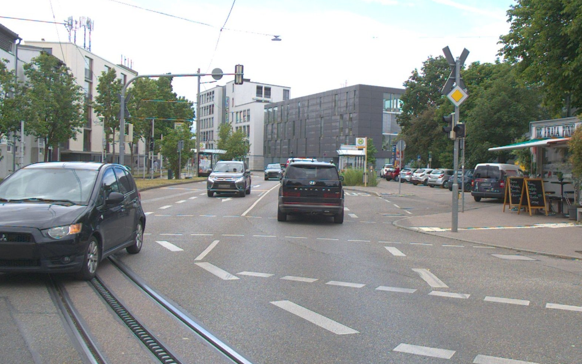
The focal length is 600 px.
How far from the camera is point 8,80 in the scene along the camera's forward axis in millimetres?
41708

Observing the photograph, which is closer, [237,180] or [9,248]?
[9,248]

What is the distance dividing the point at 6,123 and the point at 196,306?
37544 millimetres

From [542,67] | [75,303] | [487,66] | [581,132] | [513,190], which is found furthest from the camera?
[487,66]

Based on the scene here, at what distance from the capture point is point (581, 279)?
8.96m

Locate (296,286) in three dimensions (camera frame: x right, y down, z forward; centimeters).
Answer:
(8, 131, 795)

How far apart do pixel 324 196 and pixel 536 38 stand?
16450mm

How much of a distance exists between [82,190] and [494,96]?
39.7 m

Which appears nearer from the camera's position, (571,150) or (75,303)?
(75,303)

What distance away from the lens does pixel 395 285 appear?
8.11 m

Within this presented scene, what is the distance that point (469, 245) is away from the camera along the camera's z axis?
43.5 feet

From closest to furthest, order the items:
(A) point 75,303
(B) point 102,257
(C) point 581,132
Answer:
(A) point 75,303
(B) point 102,257
(C) point 581,132

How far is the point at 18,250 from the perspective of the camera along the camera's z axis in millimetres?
7868

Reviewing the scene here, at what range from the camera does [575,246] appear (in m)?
13.3

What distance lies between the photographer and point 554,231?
51.6 ft

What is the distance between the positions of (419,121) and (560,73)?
3528cm

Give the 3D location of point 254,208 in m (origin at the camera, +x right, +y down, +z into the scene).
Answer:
(-1.35, 0.92, 22.41)

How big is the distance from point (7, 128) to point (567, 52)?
110 feet

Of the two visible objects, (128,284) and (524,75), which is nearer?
(128,284)

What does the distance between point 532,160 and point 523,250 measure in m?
11.2

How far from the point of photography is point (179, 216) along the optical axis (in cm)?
1845

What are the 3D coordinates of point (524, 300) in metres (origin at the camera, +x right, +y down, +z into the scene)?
(2.86, 1.39, 7.26)

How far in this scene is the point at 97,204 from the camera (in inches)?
347
